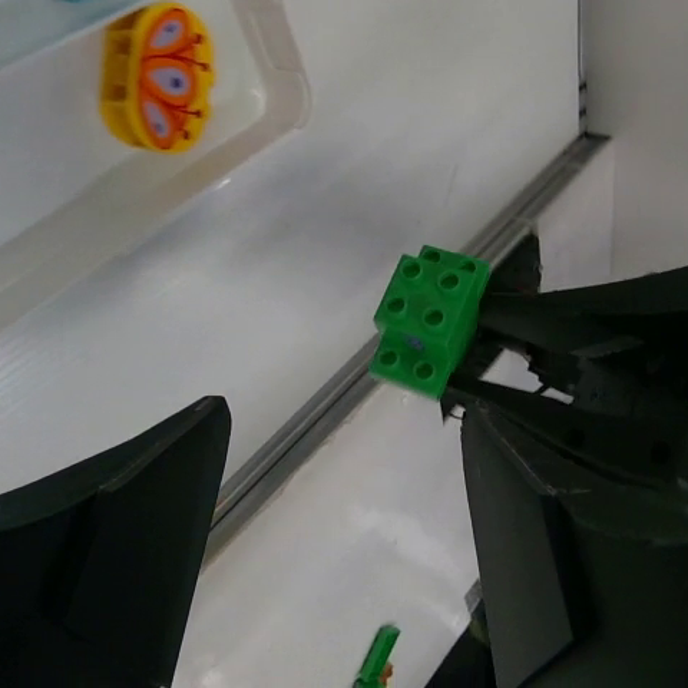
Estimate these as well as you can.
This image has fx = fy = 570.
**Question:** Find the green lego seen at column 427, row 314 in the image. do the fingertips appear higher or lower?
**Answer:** Lower

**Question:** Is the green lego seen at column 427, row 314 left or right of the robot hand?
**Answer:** Right

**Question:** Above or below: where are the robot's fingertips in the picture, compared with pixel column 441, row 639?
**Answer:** Above

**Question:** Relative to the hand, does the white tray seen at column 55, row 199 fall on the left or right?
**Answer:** Left

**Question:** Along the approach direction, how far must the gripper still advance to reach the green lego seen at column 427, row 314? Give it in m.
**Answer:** 0.07 m

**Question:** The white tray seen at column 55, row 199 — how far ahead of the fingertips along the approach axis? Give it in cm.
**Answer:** 14 cm

